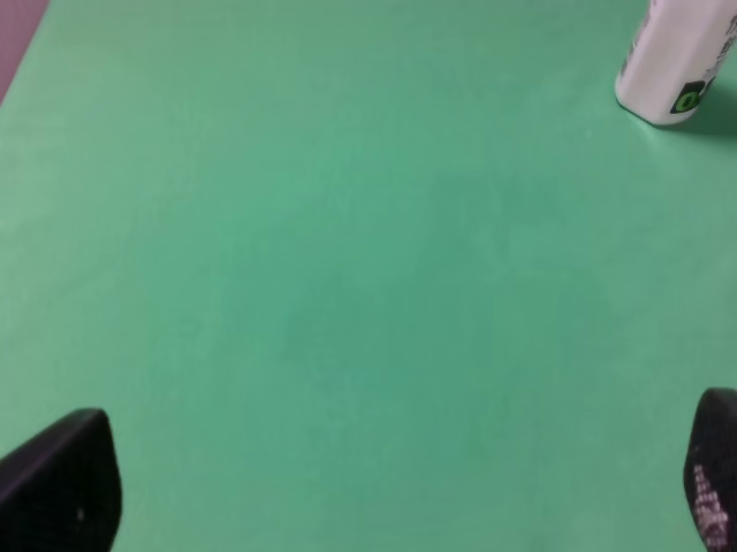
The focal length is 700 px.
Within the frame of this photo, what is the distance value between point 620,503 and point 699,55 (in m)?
0.282

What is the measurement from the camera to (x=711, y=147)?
0.488m

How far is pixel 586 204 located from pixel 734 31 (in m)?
0.135

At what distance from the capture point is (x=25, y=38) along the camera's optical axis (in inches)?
21.09

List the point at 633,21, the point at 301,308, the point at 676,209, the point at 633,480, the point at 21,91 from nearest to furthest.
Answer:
the point at 633,480 → the point at 301,308 → the point at 676,209 → the point at 21,91 → the point at 633,21

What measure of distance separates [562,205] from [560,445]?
0.533 feet

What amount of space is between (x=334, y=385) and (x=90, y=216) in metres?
0.195

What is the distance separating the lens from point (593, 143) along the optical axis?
48.8 cm

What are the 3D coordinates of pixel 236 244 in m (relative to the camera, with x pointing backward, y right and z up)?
(-0.439, -0.081, 0.017)

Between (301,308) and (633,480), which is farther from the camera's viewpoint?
(301,308)

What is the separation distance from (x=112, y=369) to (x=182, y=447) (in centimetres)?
6.3

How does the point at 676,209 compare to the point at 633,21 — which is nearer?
the point at 676,209

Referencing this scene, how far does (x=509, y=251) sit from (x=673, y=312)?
10.1 cm

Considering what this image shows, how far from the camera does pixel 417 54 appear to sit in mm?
534

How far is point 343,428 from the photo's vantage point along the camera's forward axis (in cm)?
37.6

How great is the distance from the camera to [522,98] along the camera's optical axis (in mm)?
511

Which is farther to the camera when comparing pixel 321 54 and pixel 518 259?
pixel 321 54

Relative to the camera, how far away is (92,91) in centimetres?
50.7

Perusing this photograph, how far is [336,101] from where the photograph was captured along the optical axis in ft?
1.663

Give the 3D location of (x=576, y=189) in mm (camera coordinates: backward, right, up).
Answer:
(-466, 139, 55)

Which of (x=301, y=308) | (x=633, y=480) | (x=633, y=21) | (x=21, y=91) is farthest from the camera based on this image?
(x=633, y=21)

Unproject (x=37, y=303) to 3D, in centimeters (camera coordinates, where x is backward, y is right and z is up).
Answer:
(-41.5, -19.3, -1.8)

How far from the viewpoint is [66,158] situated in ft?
1.555
